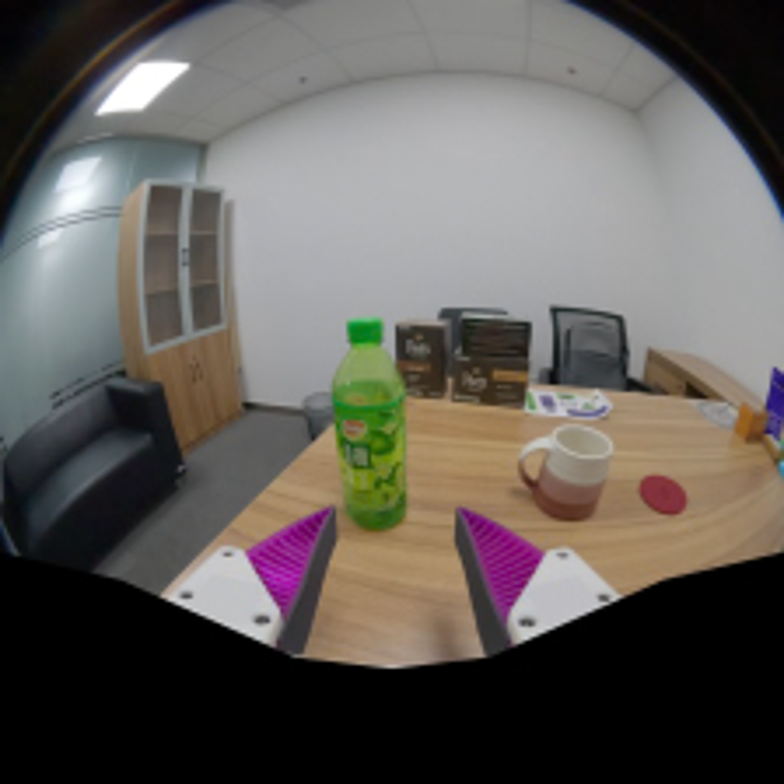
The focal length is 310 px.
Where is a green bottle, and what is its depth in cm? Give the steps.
Location: (369, 428)
Edge pixels: (337, 425), (404, 425)
Apparent span = 404 - 337 = 67 px
Physical span ~ 5.5 cm
Distance from the camera = focal length * physical span / apparent span = 310 * 5.5 / 67 = 25.4 cm
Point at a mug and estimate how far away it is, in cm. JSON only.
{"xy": [565, 467], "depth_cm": 24.9}
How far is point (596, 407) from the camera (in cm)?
52.2
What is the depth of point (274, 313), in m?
2.052
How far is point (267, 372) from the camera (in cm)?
225.0
